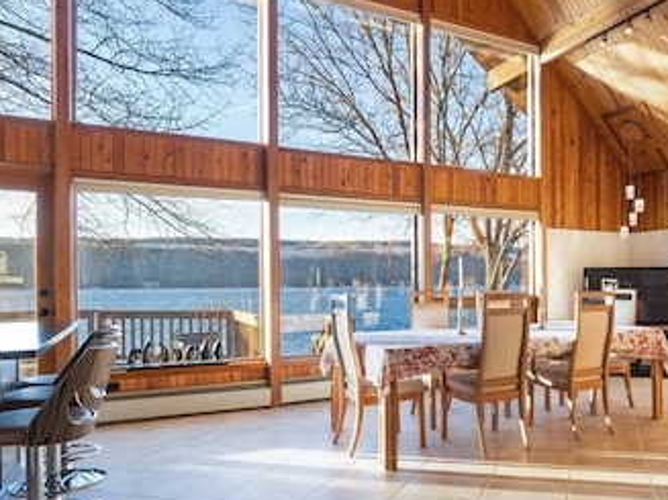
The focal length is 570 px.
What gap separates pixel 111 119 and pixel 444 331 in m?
3.25

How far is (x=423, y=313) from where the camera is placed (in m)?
4.74

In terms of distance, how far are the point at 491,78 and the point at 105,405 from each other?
17.2ft

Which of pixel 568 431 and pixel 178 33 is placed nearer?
pixel 568 431

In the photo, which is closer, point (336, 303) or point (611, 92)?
point (336, 303)

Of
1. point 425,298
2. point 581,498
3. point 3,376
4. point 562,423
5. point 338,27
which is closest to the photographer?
point 581,498

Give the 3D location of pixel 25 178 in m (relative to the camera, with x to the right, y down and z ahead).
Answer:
(-2.28, -0.52, 5.06)

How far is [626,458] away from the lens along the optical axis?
10.2ft

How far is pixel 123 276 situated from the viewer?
531 centimetres

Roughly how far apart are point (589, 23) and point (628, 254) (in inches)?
114

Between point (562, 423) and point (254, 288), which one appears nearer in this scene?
point (562, 423)

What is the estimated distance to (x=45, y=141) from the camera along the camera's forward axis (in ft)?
16.5

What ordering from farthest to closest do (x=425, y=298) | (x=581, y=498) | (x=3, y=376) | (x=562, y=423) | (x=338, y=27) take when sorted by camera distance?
(x=338, y=27)
(x=425, y=298)
(x=562, y=423)
(x=3, y=376)
(x=581, y=498)

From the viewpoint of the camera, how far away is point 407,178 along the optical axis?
6090 mm

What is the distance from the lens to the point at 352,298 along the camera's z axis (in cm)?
599

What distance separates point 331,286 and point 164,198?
1.69 metres

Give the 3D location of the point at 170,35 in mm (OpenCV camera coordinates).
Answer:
(-1352, -1867, 5640)

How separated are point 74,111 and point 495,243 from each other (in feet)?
14.1

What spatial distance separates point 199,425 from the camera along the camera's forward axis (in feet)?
15.3

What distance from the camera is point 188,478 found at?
3.31 metres

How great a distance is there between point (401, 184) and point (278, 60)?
1642 millimetres

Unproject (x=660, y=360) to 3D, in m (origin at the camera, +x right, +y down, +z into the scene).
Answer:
(2.47, 0.83, 3.88)

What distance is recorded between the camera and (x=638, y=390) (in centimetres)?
529
